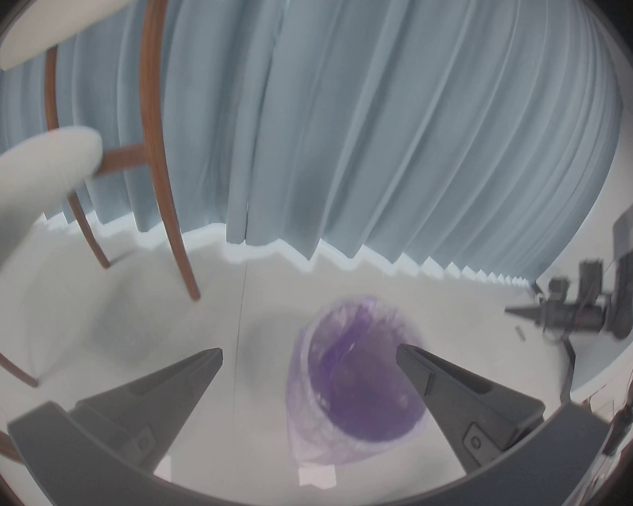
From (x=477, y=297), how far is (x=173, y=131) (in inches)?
58.94

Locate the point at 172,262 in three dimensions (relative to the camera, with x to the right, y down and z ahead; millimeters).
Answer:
(-452, 28, 497)

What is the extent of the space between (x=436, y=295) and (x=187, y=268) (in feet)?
3.145

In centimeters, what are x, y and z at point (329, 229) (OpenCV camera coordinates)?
(5.2, -9.0, 72.3)

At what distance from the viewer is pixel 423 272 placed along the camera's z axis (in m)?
0.884

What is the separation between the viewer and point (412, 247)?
828 millimetres

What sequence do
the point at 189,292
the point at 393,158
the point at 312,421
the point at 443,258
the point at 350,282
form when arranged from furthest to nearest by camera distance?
the point at 443,258 > the point at 350,282 > the point at 393,158 > the point at 189,292 > the point at 312,421

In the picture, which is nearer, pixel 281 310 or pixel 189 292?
pixel 189 292

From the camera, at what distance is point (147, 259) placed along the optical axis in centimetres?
46.5

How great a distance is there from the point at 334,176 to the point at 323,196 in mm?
68

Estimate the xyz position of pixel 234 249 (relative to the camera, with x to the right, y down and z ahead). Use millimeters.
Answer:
(-286, -13, 620)

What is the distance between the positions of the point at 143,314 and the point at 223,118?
0.553 m

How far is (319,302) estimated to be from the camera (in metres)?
0.579

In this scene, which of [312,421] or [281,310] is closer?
[312,421]

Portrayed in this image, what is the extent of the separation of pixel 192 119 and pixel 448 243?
1114 mm

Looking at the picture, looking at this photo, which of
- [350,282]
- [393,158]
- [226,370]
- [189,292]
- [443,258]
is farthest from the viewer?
[443,258]

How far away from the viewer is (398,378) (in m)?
0.275

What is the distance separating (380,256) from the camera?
2.707 ft

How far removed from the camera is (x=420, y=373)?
67mm

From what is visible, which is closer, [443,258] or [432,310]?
[432,310]

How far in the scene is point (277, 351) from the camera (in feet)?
1.408

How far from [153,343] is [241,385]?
0.236 meters

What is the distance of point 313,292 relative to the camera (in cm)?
60.0
